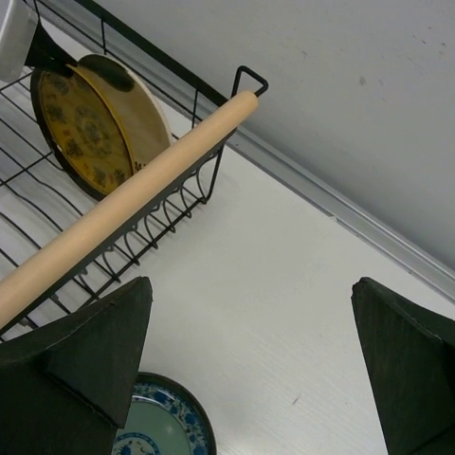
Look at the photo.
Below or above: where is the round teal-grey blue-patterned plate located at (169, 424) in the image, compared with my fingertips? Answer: In the image, the round teal-grey blue-patterned plate located at (169, 424) is below the fingertips.
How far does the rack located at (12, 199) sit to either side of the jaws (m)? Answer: 0.273 metres left, more or less.
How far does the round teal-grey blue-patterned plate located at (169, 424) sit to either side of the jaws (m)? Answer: 0.080 metres left, more or less.
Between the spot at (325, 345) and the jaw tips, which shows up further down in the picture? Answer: In the picture, the spot at (325, 345) appears further down.
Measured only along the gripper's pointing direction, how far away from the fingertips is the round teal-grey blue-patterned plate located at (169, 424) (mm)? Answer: 10 millimetres or so.
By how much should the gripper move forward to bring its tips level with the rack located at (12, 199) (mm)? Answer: I'd say 223 millimetres.
